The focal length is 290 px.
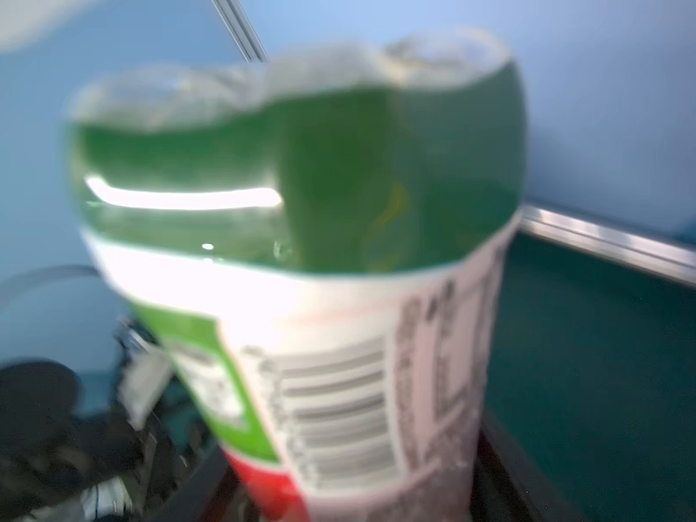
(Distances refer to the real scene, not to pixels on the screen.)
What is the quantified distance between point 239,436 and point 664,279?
24.78 inches

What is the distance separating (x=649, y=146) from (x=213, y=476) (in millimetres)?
504

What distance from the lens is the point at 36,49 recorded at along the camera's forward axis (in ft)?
1.432

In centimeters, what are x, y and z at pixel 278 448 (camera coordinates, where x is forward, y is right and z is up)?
(4.6, -1.1, -2.7)

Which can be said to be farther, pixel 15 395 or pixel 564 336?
pixel 564 336

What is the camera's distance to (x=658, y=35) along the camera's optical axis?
256 millimetres

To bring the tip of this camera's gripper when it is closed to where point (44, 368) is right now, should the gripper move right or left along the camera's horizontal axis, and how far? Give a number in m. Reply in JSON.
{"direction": "left", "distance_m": 0.217}

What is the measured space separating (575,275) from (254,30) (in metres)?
0.744

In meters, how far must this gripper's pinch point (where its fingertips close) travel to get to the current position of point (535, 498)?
0.051

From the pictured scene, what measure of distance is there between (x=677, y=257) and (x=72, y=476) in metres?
0.697

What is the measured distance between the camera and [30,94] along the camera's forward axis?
1.473 feet

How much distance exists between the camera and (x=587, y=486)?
0.368 m

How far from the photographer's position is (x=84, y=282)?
0.591 m

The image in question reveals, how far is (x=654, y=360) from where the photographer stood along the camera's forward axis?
15.61 inches

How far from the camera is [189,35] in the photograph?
0.554 m

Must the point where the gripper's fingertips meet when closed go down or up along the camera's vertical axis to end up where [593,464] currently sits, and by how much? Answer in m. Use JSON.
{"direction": "down", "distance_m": 0.196}

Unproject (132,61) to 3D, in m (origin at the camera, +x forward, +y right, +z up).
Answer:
(0.511, -0.376, 0.325)

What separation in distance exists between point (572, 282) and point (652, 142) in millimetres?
219

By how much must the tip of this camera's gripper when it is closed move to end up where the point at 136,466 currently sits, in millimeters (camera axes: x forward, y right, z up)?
(178, -192, -124)

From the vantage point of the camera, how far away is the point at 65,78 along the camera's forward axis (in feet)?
1.529

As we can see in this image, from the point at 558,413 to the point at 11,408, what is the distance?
56.1cm

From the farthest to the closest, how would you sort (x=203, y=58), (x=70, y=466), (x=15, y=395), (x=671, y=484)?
(x=203, y=58) → (x=671, y=484) → (x=70, y=466) → (x=15, y=395)

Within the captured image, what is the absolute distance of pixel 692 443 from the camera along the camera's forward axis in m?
0.351

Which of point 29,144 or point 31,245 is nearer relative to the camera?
point 29,144

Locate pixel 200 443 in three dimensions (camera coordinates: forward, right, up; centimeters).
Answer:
(27.3, -13.2, -15.2)

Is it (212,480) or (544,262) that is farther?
(544,262)

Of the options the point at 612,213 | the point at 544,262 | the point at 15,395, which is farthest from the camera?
the point at 544,262
